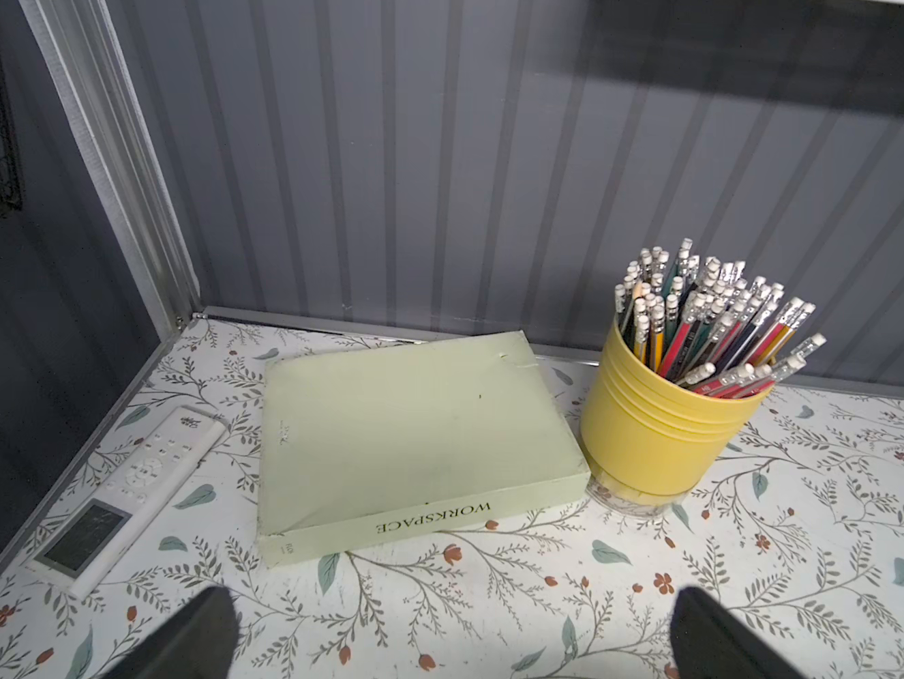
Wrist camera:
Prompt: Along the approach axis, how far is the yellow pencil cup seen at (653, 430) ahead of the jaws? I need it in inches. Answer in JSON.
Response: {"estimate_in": 8.3}

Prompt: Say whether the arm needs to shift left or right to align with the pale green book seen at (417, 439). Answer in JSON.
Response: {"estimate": "left"}

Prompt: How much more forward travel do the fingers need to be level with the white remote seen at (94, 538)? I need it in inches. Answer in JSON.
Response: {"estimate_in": 7.2}

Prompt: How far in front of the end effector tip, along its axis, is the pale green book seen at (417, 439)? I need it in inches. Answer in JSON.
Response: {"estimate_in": 10.4}

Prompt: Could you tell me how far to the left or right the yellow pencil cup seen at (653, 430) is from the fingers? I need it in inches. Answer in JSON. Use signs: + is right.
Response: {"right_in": 5.8}

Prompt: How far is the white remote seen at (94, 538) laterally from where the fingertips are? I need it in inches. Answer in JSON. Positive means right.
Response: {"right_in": -10.5}

